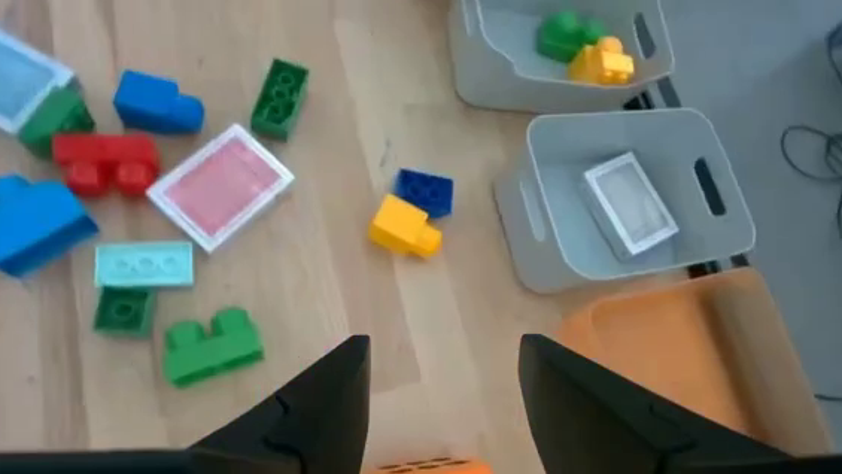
Which is closer to the fingertips of the gripper in this image, the pale teal plate at 143,264 or the green block at 213,346?
green block

Which direction, right or left, gets the blue block at 27,224 over to the green block at 213,346?
right

Is the red block at 108,161 within the 30 in mark from the gripper's fingertips when measured in a straight line? Write 1 for yes and 0 for no.
1

